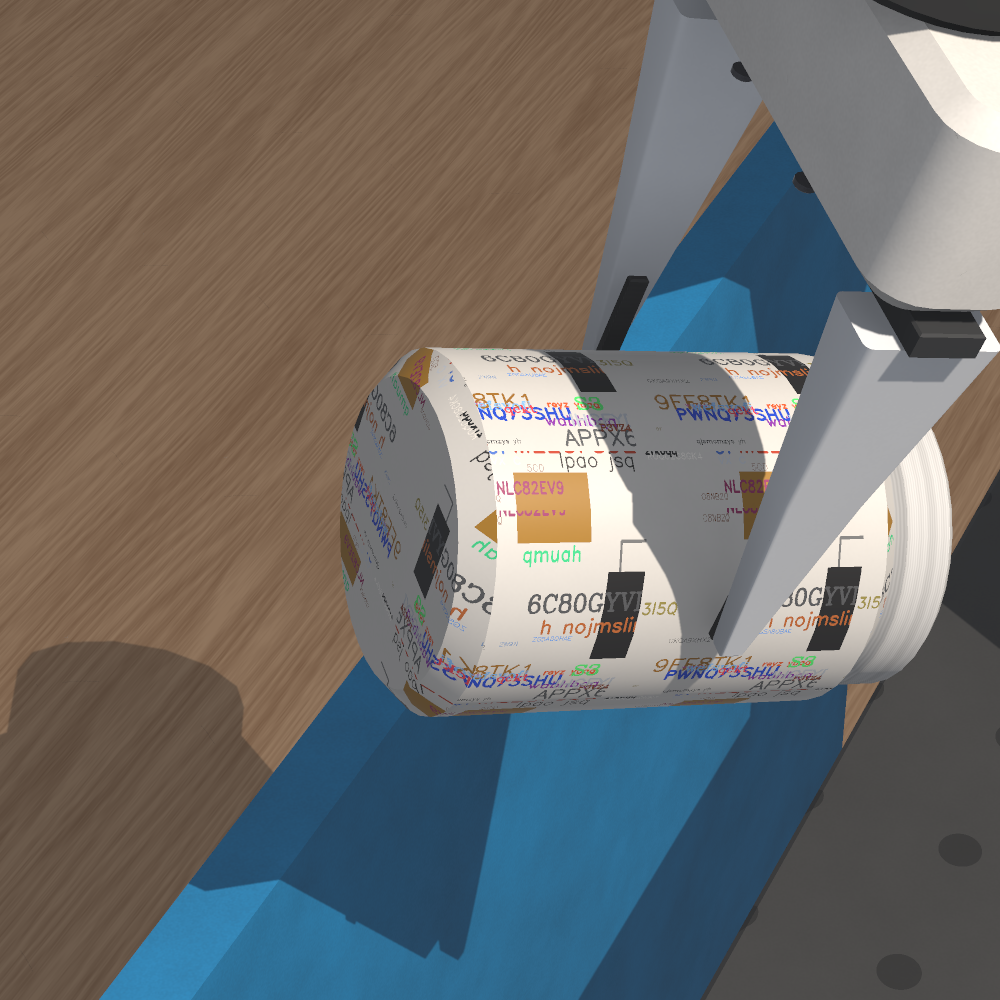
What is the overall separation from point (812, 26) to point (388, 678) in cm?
17.2

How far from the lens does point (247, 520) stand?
6.937ft

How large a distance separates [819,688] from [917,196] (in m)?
0.16

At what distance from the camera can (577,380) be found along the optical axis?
565 mm

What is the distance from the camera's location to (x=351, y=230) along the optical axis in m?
2.40

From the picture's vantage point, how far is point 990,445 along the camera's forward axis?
85.01 inches

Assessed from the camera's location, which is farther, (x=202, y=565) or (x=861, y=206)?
(x=202, y=565)

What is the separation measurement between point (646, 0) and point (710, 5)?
2.19 metres

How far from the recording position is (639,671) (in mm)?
568

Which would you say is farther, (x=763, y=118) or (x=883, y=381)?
(x=763, y=118)

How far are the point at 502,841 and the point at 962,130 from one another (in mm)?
406

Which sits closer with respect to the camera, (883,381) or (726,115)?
(883,381)

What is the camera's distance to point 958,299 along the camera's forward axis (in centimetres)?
48.0

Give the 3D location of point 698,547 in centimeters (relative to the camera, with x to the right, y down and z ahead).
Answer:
(4.1, 1.0, 55.9)

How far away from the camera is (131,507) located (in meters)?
2.13

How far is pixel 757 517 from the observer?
535 mm

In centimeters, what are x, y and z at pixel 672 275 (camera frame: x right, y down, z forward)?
(5.5, -7.2, 85.2)

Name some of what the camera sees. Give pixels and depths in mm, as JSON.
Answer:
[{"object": "jar", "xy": [611, 535], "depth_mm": 550}]
